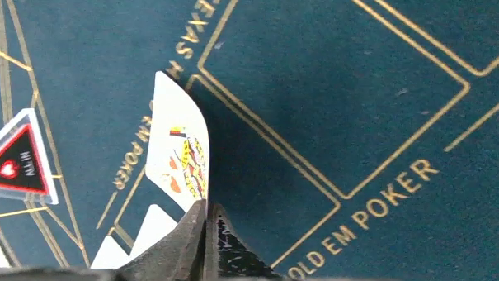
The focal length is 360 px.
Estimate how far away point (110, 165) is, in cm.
22.1
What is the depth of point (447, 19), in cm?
11.2
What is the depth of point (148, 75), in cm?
18.2
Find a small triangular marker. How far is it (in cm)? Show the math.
Pixel: (7, 169)
Edge pixels: (2, 197), (13, 118)
Apparent size = sqrt((13 - 2)**2 + (197 - 118)**2) = 80 px
Physical size ~ 5.4 cm
Distance = focal length * physical size / apparent size = 360 * 5.4 / 80 = 24.3 cm
